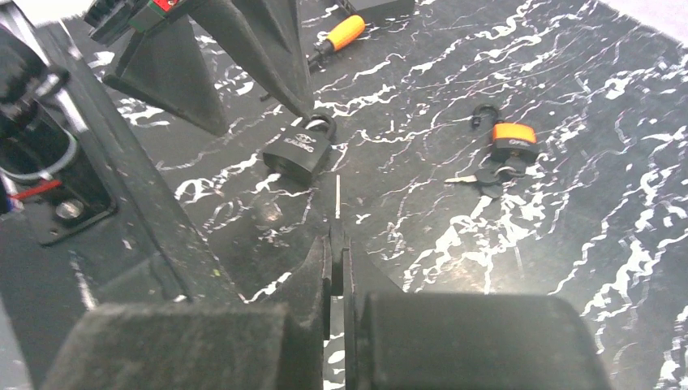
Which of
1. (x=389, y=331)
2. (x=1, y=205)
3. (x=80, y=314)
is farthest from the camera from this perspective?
(x=1, y=205)

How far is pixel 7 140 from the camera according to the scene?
294 millimetres

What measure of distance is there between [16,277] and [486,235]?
16.56 inches

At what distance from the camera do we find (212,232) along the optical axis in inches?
12.93

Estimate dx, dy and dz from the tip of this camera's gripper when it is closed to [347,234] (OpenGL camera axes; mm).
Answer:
(11, -16, -183)

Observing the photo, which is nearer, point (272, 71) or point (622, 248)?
point (272, 71)

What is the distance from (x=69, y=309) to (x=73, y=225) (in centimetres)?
7.9

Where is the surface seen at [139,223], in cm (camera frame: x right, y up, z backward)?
(-19.6, -2.4, -33.4)

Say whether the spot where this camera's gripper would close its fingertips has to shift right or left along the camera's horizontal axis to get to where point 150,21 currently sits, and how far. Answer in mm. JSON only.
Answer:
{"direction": "left", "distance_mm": 77}

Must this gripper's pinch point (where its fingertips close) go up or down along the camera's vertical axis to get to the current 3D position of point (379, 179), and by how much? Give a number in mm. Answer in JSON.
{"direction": "up", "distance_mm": 37}

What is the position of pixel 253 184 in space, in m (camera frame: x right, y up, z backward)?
(-0.093, 0.014, -0.358)

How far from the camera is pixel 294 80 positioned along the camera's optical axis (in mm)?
183

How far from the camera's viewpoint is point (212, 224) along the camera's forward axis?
0.333 m

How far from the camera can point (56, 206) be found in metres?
0.332

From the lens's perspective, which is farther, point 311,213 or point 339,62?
point 339,62

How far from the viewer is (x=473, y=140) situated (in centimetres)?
40.0

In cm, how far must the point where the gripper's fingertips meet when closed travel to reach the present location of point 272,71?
8.4

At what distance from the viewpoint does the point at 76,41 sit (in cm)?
46.7

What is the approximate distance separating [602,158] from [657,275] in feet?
0.447

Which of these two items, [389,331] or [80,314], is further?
[80,314]

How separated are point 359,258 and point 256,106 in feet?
1.136

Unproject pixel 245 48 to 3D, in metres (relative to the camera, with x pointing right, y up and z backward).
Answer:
(-0.044, 0.066, -0.154)

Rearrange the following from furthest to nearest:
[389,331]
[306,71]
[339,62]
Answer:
[339,62] > [306,71] > [389,331]

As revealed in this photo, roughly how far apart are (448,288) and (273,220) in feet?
0.565

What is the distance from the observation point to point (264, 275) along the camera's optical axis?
1.013 ft

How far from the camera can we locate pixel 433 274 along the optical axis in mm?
315

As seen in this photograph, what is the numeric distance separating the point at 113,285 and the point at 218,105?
184 millimetres
